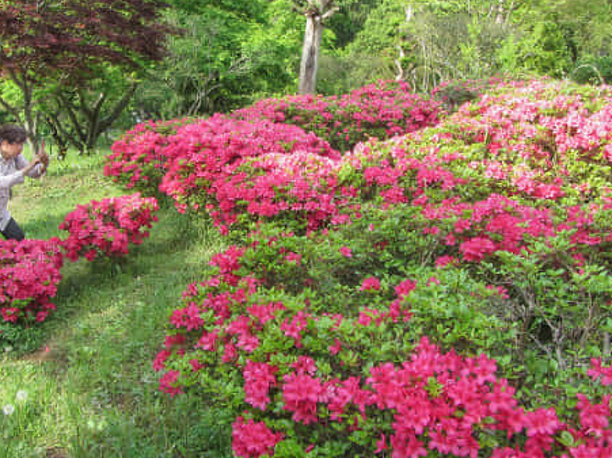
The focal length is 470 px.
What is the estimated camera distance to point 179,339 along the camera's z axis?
2.30 meters

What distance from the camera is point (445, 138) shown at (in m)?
4.87

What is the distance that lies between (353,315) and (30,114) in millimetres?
7841

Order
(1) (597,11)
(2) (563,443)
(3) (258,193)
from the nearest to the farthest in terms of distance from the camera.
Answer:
1. (2) (563,443)
2. (3) (258,193)
3. (1) (597,11)

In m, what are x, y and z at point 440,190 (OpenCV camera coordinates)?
(1.01, -0.30, 3.61)

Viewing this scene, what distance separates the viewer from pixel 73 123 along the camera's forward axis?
11518 millimetres

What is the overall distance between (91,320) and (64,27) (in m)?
5.68

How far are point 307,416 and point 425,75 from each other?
718 inches

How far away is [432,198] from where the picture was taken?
3408 mm

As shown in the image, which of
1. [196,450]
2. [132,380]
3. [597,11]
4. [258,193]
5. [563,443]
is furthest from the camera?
[597,11]

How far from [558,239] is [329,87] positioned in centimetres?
1821

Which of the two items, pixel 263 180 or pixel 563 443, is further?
pixel 263 180

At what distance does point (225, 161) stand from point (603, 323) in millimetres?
3500

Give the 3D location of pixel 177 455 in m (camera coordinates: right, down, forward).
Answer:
(-0.60, 1.05, 2.18)

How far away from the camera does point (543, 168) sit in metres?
4.90

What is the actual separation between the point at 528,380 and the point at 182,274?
3.05 m

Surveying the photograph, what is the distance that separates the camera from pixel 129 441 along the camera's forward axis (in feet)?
7.33

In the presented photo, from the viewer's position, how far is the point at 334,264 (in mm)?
2559

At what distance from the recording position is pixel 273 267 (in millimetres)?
2460

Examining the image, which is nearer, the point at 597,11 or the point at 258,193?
the point at 258,193

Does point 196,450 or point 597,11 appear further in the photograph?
point 597,11

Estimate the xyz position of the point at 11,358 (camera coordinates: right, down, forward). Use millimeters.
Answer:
(-1984, 870, 3059)

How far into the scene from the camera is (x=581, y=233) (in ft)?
8.32
